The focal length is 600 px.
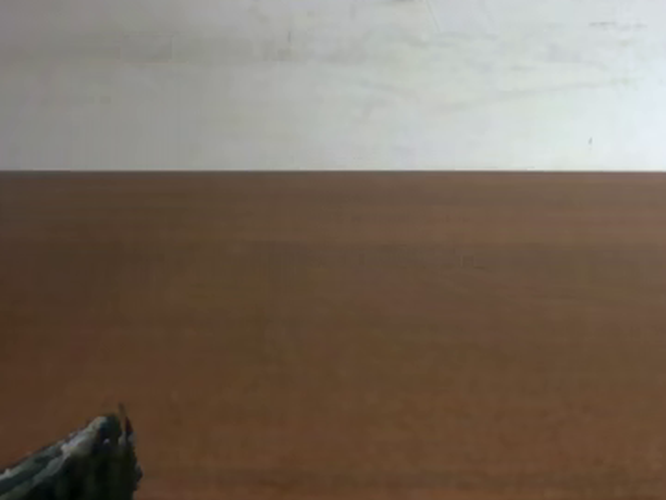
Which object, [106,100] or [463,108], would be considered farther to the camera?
[106,100]

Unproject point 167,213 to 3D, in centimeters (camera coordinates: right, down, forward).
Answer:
(-14.9, -3.3, 58.2)

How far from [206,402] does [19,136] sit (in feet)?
1.516

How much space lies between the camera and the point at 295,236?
52.4cm

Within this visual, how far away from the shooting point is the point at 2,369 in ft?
1.342

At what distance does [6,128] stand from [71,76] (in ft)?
0.339

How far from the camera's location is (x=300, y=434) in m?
0.329

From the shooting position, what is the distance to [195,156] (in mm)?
660

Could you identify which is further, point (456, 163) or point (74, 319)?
point (456, 163)

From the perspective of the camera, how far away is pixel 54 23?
61.5 centimetres

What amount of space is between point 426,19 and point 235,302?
0.307m

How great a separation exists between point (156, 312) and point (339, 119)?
27.1 centimetres

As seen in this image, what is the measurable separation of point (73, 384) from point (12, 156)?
1.335 feet

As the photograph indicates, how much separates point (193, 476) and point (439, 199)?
33.8cm

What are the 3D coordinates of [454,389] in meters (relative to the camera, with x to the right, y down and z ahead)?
(0.071, 0.081, 0.343)

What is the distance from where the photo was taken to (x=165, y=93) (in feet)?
2.064

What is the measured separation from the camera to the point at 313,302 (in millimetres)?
436

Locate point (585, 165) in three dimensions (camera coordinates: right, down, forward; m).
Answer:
(0.257, -0.086, 0.580)

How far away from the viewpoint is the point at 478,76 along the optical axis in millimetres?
559

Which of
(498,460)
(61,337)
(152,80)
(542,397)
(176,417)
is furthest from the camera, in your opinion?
(152,80)

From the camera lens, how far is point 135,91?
24.96 inches

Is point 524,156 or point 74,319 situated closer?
point 74,319

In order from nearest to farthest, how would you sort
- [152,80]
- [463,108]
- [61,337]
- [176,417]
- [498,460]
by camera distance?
[498,460] → [176,417] → [61,337] → [463,108] → [152,80]
